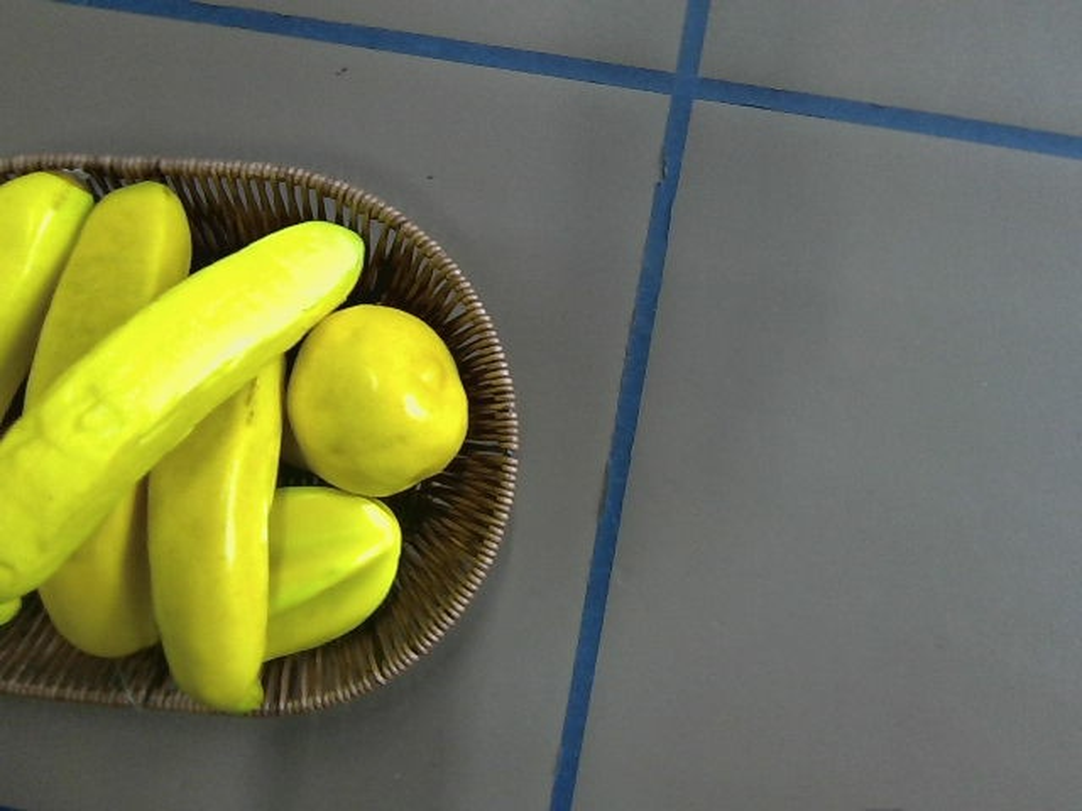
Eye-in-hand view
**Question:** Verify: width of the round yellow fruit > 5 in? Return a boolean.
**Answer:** False

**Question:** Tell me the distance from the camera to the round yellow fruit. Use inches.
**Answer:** 11.1

